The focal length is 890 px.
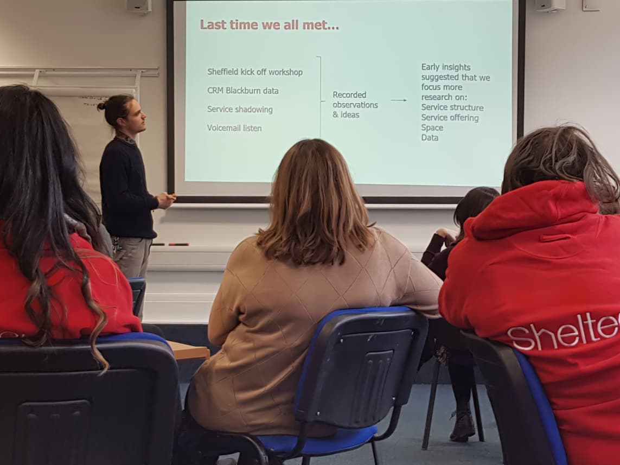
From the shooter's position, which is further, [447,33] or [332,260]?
[447,33]

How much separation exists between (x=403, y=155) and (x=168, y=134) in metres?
1.33

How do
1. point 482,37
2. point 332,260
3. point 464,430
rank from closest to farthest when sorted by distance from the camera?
point 332,260
point 464,430
point 482,37

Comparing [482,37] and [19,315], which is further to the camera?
[482,37]

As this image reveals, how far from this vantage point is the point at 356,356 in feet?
6.77

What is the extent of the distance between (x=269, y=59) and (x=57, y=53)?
1.21 meters

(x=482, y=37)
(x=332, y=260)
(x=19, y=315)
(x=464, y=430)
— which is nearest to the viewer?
(x=19, y=315)

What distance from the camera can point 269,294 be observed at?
82.4 inches

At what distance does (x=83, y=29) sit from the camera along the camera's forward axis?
5.15m

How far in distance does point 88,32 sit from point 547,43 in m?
2.61

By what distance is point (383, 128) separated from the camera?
5000mm

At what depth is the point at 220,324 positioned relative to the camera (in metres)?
2.18

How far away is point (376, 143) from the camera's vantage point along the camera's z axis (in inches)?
197

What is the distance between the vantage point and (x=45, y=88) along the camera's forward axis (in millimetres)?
5158

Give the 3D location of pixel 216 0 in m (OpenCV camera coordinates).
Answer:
(-0.52, -1.30, 5.03)

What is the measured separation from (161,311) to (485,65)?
232 centimetres

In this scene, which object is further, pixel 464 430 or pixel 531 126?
pixel 531 126

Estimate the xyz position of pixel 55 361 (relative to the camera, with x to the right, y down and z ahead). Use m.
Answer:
(-0.38, 0.19, 1.37)

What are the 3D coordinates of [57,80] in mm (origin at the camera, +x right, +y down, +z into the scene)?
(-1428, -867, 5154)

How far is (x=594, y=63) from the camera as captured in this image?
496cm

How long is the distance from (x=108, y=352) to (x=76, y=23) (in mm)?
4137

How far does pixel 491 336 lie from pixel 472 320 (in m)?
0.06

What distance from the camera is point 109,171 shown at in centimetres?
443
